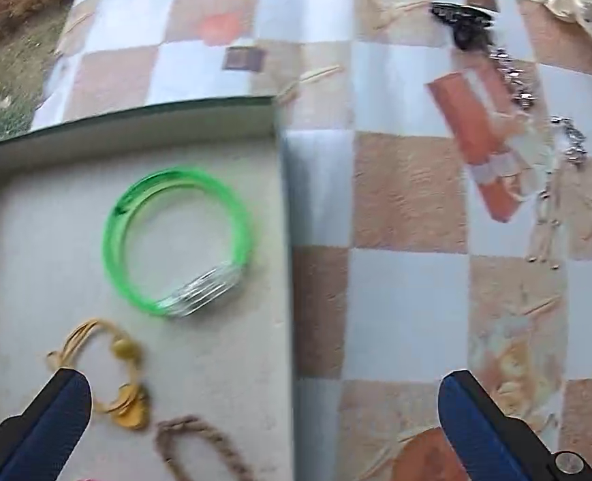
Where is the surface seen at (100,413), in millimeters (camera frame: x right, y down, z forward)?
(-104, 93, 195)

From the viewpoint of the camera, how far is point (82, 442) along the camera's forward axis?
19.3 cm

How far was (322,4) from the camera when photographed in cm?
25.6

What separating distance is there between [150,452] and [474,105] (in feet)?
0.881

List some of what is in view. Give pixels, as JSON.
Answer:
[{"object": "green bangle", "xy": [178, 240]}]

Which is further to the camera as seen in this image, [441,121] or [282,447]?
[441,121]

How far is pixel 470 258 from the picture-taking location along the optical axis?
0.688 ft

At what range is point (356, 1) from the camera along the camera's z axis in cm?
25.5

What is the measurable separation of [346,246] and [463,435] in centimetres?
13.5

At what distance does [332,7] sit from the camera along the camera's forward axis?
0.836 ft

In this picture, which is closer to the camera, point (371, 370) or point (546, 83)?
point (371, 370)

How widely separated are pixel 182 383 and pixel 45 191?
14.9cm

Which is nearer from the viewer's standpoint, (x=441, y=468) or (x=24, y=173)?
(x=441, y=468)

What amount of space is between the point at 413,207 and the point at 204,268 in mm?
114

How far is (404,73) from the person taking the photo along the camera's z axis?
0.782 ft

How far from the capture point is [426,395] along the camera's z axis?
7.70 inches

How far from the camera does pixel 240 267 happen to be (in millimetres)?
206

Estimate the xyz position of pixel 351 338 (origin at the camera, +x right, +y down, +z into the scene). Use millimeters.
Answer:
(28, 49, 205)
